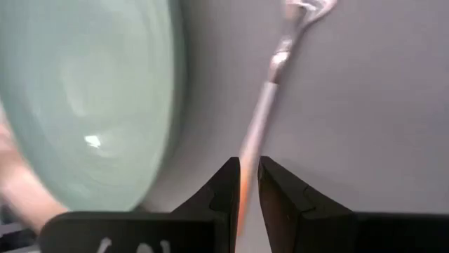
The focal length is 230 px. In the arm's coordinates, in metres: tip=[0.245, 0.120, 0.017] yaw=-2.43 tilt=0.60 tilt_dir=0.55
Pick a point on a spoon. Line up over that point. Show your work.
Spoon: pixel (304, 10)
Where the gripper would land: (271, 151)
Gap right in the image ≈ 0.012 m
Gap up in the image ≈ 0.072 m
Image right, in the arm's axes = (cos(yaw), sin(yaw)) = (cos(-2.43), sin(-2.43)) = (-0.757, -0.653)
Image up, in the arm's axes = (-sin(yaw), cos(yaw)) = (0.653, -0.757)
Move = gap right × image right + gap up × image up = 0.012 × (-0.757, -0.653) + 0.072 × (0.653, -0.757) = (0.038, -0.062) m
Goal = tip + move = (0.245, 0.120) + (0.038, -0.062) = (0.283, 0.058) m
Distance to move = √(0.038² + (-0.062)²) = 0.073 m
Already lined up (within 0.02 m)? 0.073 ≥ 0.02, so no
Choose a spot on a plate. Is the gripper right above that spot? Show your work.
Plate: pixel (92, 58)
Where the gripper would land: (271, 151)
Gap right in the image ≈ -0.151 m
Gap up in the image ≈ 0.053 m
Image right, in the arm's axes = (cos(yaw), sin(yaw)) = (cos(-2.43), sin(-2.43)) = (-0.757, -0.653)
Image up, in the arm's axes = (-sin(yaw), cos(yaw)) = (0.653, -0.757)
Move = gap right × image right + gap up × image up = -0.151 × (-0.757, -0.653) + 0.053 × (0.653, -0.757) = (0.149, 0.058) m
Goal = tip + move = (0.245, 0.120) + (0.149, 0.058) = (0.394, 0.178) m
Distance to move = √(0.149² + 0.058²) = 0.160 m
Lined up (within 0.02 m)? 0.160 ≥ 0.02, so no
